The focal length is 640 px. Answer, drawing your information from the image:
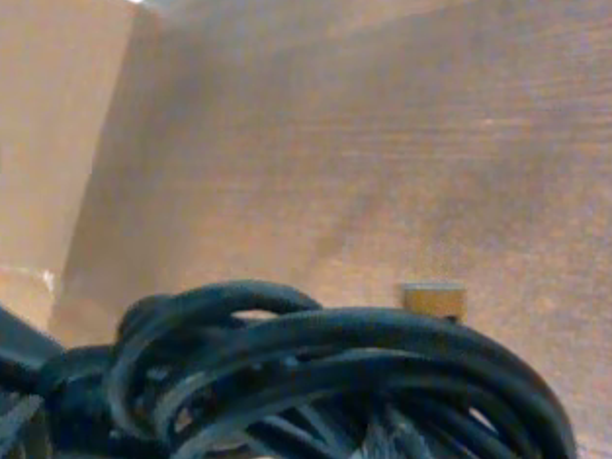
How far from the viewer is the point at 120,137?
0.806m

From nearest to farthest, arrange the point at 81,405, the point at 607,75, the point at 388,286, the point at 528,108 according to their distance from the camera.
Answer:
the point at 81,405 → the point at 607,75 → the point at 528,108 → the point at 388,286

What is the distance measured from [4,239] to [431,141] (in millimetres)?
604

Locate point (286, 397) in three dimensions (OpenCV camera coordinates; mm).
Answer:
(-3, 26, 101)

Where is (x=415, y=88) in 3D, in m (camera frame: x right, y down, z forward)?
(0.070, -0.093, 0.430)

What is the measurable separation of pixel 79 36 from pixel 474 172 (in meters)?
0.641

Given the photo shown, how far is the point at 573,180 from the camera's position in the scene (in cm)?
33.3

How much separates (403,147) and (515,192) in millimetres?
90

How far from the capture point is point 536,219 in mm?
342

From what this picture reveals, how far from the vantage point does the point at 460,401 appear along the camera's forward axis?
10.6 centimetres

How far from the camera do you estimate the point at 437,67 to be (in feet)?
1.379

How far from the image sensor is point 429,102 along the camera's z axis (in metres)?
0.418

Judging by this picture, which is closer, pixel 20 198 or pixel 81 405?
pixel 81 405

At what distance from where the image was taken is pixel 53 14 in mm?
795

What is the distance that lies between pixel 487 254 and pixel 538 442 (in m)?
0.257

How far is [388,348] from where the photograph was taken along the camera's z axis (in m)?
0.100

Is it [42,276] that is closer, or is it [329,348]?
[329,348]

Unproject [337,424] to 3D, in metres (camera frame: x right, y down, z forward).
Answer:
(0.005, 0.031, 0.104)

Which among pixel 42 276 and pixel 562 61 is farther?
pixel 42 276

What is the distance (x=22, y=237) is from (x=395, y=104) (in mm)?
574

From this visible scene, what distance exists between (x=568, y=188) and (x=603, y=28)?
0.278ft

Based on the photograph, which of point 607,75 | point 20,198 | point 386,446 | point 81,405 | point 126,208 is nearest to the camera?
point 386,446

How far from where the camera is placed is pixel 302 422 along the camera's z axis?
0.107 metres
